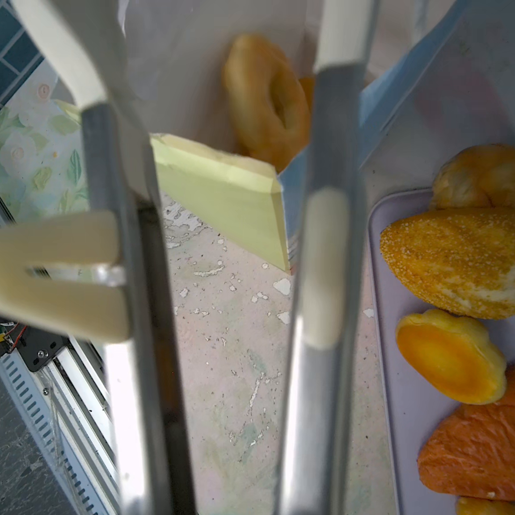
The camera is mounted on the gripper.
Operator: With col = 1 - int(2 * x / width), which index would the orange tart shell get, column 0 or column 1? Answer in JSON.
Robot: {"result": "column 0"}
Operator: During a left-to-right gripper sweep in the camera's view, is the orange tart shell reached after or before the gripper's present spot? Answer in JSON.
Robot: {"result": "after"}
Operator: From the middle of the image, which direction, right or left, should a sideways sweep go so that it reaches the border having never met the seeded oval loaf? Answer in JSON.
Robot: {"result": "left"}
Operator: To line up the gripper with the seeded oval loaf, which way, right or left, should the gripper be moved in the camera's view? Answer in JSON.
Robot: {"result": "right"}
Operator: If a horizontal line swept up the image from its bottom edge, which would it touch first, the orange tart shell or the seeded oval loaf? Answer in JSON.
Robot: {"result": "the orange tart shell"}
